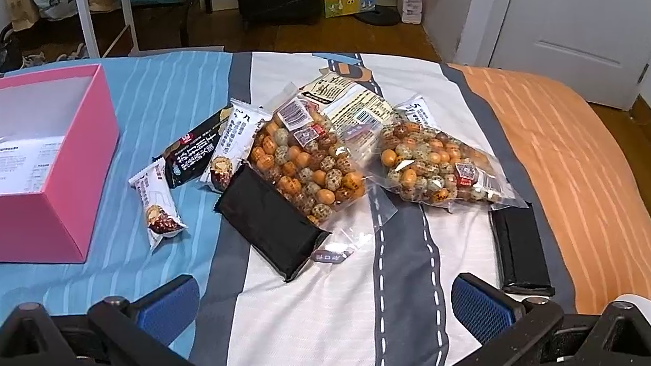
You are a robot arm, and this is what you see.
**Question:** Where should a highlight box go to cover the black bar at [194, 153], right or left?
A: right
B: left
**Answer:** B

**Question:** If the photo were rotated 90 degrees clockwise, which would be further left: the flat black pack at [270, 224] or the black bar at [194, 153]?
A: the black bar
B: the flat black pack
**Answer:** B

**Question:** Tap the black strip at [521, 246] on its left side, camera view. Does the black strip at [521, 246] end up closer or farther, relative to the black bar at [194, 153]?
A: farther
B: closer
**Answer:** A

